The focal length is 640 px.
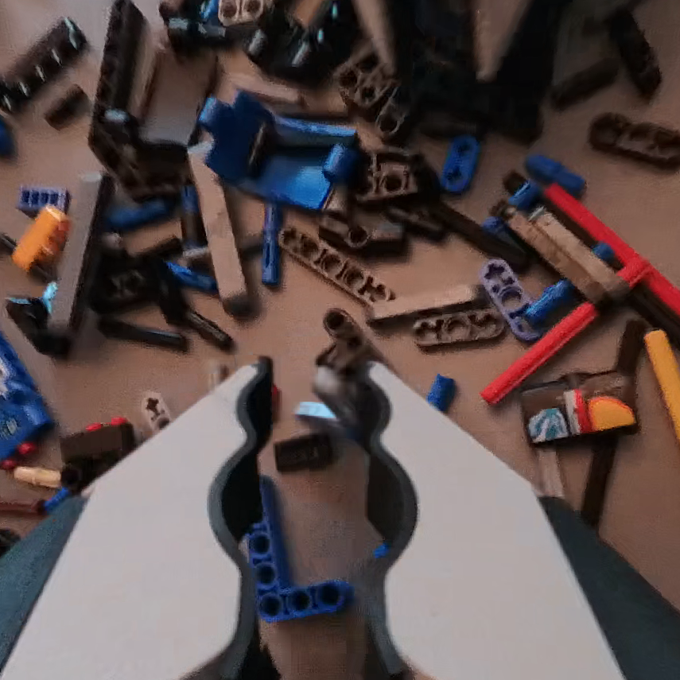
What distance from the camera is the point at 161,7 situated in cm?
22.4

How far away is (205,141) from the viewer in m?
0.214

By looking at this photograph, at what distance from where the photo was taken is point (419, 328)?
6.70 inches

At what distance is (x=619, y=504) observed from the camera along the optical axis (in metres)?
0.146

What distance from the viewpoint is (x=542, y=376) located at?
0.160 metres

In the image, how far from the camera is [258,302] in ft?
0.625

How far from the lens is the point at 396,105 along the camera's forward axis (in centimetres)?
18.7

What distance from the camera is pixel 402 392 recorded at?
0.120 m
